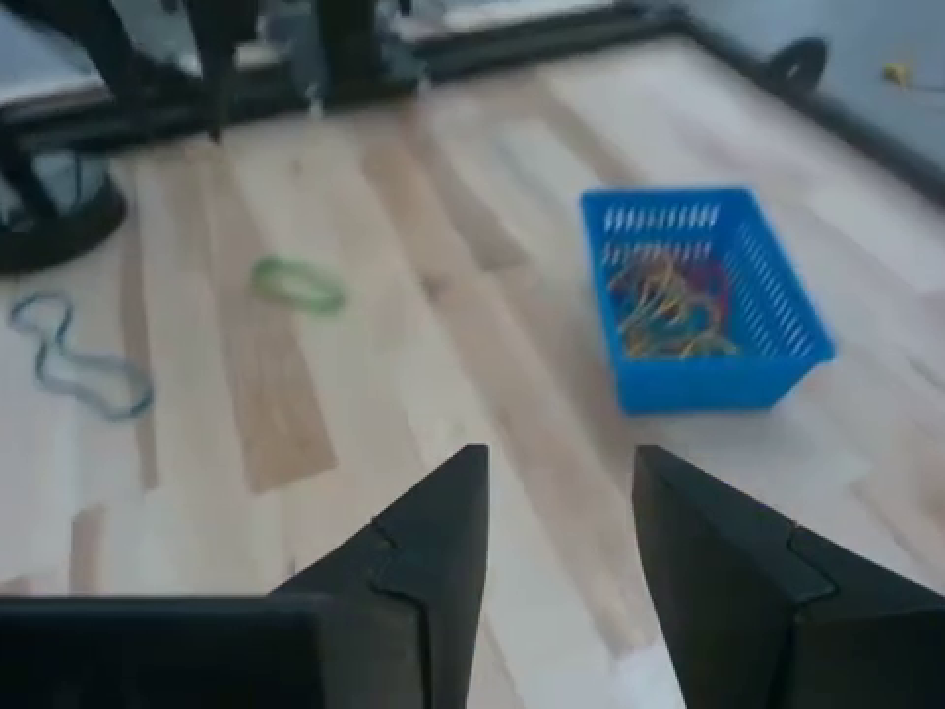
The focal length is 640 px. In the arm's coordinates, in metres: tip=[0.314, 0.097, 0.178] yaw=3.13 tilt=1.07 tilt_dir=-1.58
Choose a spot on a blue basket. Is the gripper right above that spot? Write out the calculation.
Blue basket: at (703, 225)
Where the gripper would land: below the image
Gap right in the image: about 0.125 m
Gap up in the image: about 0.292 m
Image right, in the arm's axes = (cos(yaw), sin(yaw)) = (cos(3.13), sin(3.13)) = (-1.000, 0.012)
Image up, in the arm's axes = (-sin(yaw), cos(yaw)) = (-0.012, -1.000)
Move = gap right * image right + gap up * image up = 0.125 * (-1.000, 0.012) + 0.292 * (-0.012, -1.000) = (-0.129, -0.290) m
Goal = tip + move = (0.314, 0.097) + (-0.129, -0.290) = (0.185, -0.193) m
Distance to move = sqrt((-0.129)^2 + (-0.290)^2) = 0.317 m
Lined up (within 0.02 m)? 0.317 >= 0.02, so no
